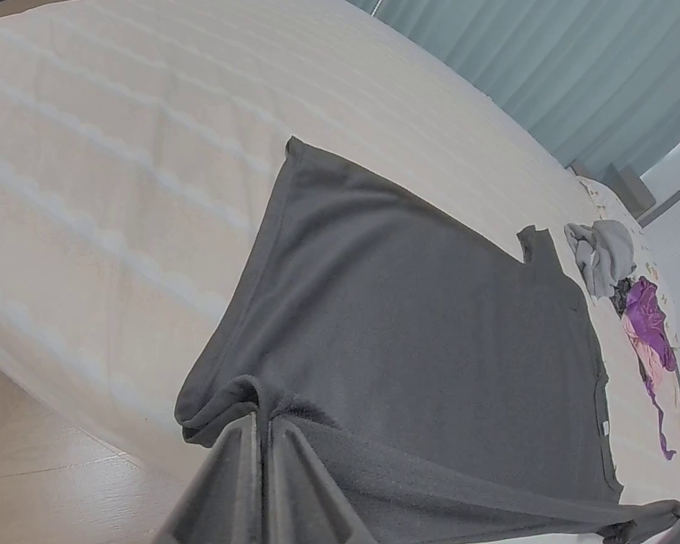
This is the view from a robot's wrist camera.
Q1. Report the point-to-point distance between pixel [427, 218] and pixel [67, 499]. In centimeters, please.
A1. 68 cm.

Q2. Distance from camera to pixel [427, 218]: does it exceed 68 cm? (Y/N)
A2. N.

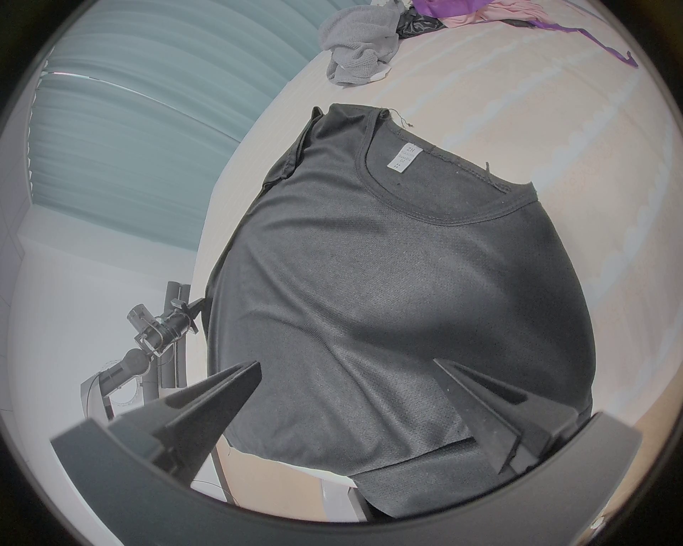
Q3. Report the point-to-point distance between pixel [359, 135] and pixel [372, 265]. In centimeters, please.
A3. 16 cm.

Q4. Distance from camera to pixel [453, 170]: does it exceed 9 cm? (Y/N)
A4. Y.

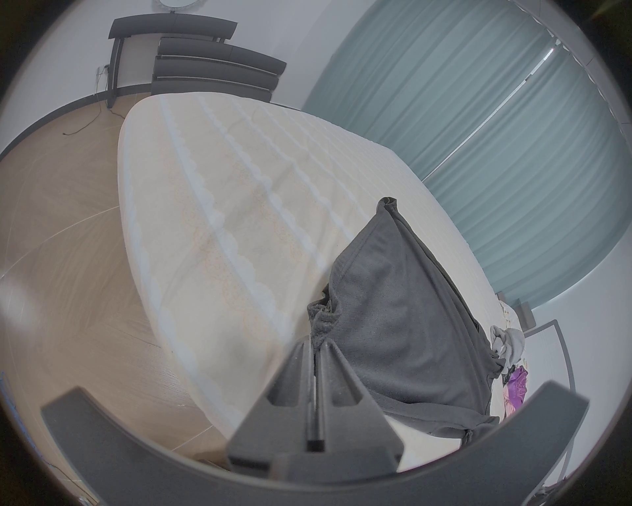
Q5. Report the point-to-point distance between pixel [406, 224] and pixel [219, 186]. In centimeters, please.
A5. 33 cm.

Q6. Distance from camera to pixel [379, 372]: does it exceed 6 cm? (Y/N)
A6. Y.

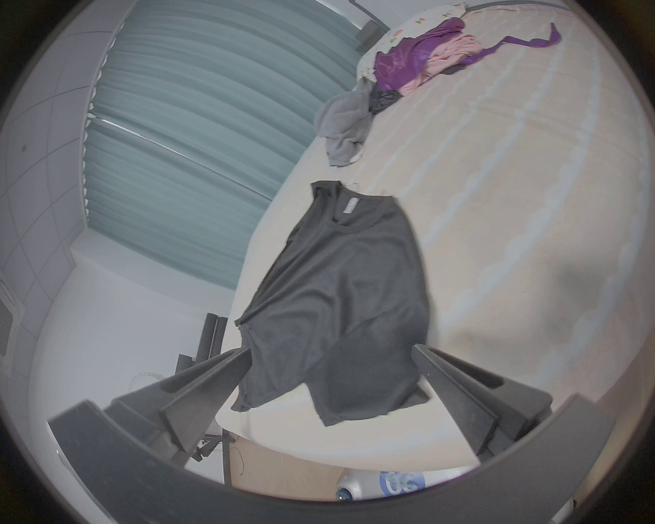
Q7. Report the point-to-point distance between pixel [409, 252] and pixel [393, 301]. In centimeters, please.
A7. 5 cm.

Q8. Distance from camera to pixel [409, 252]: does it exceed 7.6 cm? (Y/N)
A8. Y.

